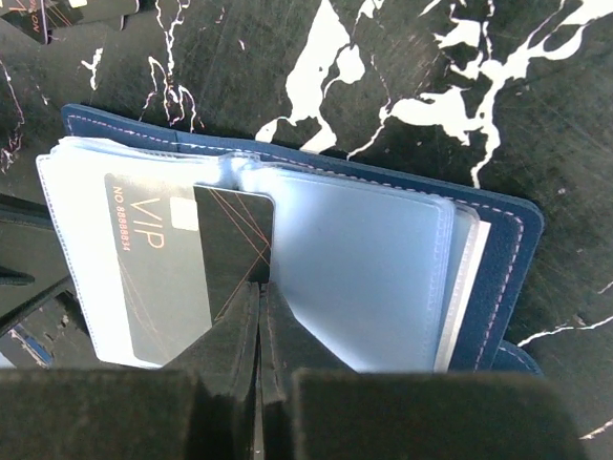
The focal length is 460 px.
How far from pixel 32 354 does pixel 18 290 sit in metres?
0.18

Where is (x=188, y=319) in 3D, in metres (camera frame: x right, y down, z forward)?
(-0.043, 0.033, 0.162)

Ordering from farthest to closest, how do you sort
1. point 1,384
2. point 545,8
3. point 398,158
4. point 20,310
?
1. point 20,310
2. point 398,158
3. point 545,8
4. point 1,384

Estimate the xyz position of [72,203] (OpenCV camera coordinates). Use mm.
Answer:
(-78, -9, 145)

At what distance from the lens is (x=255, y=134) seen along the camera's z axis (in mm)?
133

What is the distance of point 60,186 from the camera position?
0.14 metres

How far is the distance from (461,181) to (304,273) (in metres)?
0.05

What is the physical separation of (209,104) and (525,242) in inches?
3.65

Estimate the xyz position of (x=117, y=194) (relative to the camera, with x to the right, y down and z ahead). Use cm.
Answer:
(-6.1, -1.1, 14.1)

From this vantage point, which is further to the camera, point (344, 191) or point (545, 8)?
point (344, 191)

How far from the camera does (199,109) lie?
13.7 cm

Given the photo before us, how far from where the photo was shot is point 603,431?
12.7 centimetres

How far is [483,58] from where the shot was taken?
0.10 metres

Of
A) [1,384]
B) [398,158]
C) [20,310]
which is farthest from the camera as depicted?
[20,310]

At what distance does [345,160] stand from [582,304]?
67 millimetres

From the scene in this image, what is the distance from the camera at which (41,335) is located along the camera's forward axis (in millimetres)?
283

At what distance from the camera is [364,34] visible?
106 mm

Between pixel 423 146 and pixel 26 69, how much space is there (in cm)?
15.1

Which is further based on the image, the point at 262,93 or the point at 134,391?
the point at 262,93

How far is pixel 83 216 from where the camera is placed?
0.484 feet

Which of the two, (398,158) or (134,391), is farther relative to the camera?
(398,158)

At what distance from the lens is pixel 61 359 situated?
0.28 m

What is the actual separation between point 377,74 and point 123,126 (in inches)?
3.46
